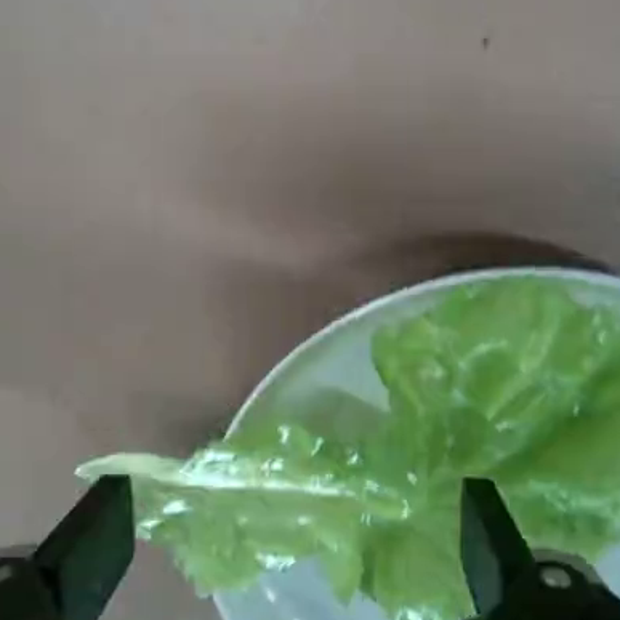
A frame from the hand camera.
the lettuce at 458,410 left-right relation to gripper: right
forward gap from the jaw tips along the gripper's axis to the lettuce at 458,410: 1.5 cm
